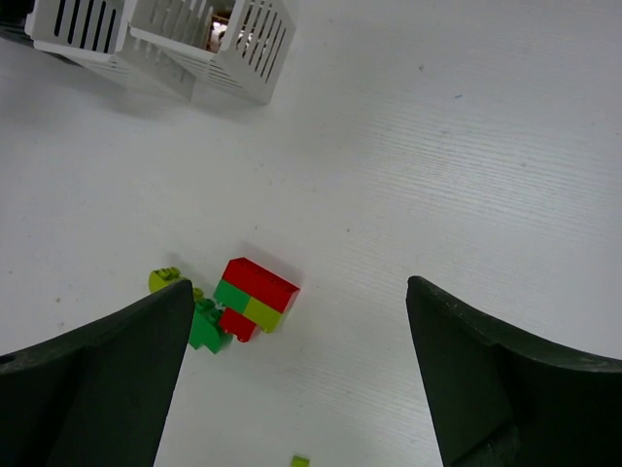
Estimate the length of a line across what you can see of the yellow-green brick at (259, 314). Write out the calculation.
Actual span ≈ 3.2 cm
Edges: (246, 307), (277, 325)
Apparent span = sqrt((277 - 246)^2 + (325 - 307)^2) = 36 px
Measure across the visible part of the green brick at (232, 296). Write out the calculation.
Actual span ≈ 3.2 cm
Edges: (216, 288), (247, 304)
Apparent span = sqrt((247 - 216)^2 + (304 - 288)^2) = 35 px
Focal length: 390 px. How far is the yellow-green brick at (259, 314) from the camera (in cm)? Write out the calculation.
Distance = focal length * actual span / apparent span = 390 * 3.2 / 36 = 34.7 cm
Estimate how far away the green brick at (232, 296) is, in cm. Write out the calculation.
Distance = focal length * actual span / apparent span = 390 * 3.2 / 35 = 35.7 cm
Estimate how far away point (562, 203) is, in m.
0.310
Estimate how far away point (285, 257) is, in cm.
36.0
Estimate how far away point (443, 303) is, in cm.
11.3
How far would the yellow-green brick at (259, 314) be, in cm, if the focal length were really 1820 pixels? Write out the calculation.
Distance = focal length * actual span / apparent span = 1820 * 3.2 / 36 = 161.8 cm
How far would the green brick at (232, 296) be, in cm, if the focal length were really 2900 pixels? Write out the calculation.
Distance = focal length * actual span / apparent span = 2900 * 3.2 / 35 = 265.1 cm
